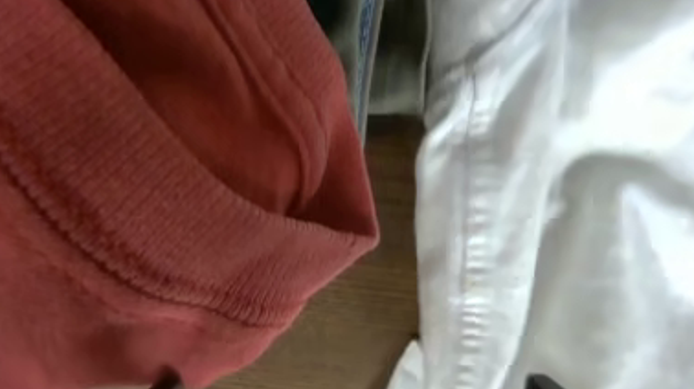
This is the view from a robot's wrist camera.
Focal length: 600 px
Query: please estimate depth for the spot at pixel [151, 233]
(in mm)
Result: 81 mm
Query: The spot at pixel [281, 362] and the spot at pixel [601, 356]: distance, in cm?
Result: 11.2 cm
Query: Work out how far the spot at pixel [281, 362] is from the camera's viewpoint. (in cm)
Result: 19.5 cm
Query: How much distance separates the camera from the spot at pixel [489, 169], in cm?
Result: 17.6 cm
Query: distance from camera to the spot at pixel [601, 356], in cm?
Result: 20.7 cm
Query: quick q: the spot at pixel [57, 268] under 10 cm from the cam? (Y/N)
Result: Y
